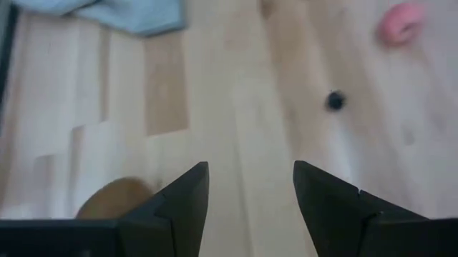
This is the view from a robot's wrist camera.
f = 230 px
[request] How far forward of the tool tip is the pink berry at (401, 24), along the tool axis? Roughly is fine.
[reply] 11 cm
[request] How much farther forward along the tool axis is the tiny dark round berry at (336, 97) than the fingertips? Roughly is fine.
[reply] 10 cm
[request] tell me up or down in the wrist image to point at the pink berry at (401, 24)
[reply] up
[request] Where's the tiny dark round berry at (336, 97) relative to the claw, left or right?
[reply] right
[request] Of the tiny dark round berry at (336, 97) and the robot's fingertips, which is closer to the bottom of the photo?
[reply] the robot's fingertips
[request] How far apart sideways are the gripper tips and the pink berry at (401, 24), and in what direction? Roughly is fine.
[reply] right: 13 cm
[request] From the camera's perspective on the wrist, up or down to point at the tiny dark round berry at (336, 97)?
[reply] up
